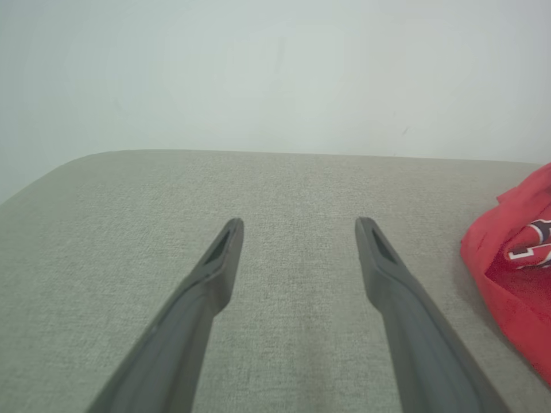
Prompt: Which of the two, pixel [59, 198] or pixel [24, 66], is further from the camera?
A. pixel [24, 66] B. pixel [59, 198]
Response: A. pixel [24, 66]

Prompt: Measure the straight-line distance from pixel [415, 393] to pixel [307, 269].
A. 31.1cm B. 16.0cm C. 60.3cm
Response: B. 16.0cm

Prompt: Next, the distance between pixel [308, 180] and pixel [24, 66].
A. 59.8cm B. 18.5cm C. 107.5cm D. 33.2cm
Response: A. 59.8cm

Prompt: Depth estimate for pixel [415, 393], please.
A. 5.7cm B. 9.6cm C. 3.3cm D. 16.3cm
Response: A. 5.7cm

